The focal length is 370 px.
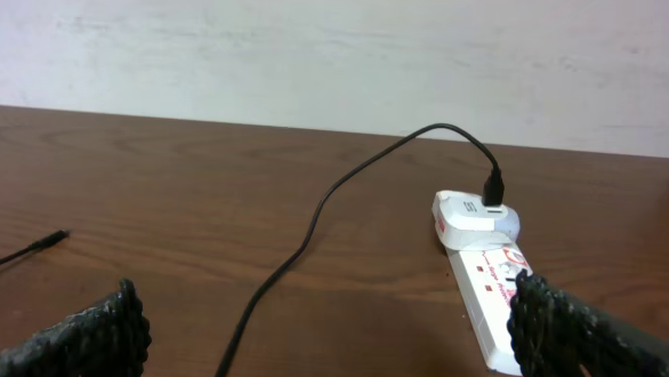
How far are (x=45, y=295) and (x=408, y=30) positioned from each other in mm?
528

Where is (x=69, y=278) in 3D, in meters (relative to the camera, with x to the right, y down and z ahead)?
(-0.230, 0.078, 0.312)

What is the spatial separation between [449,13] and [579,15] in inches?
7.05

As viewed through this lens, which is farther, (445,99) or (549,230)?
(445,99)

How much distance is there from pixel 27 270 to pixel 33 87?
1.419ft

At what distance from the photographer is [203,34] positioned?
1.768 ft

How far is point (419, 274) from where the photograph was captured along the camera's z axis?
34.5cm

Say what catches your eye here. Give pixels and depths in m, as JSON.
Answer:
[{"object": "white plug", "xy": [475, 214], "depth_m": 0.335}]

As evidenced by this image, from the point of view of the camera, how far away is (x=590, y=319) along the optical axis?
71mm

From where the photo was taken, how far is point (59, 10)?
1.732ft

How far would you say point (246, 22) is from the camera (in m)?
0.529

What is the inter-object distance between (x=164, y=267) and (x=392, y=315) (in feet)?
0.670

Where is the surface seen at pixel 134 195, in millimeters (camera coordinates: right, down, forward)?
(-234, 9, 423)

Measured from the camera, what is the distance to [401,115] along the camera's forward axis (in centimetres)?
60.3

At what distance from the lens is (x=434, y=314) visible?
0.307 m

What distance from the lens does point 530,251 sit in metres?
0.384

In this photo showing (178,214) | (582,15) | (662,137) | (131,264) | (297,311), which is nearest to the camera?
(297,311)

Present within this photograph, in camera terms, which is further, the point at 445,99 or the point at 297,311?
the point at 445,99
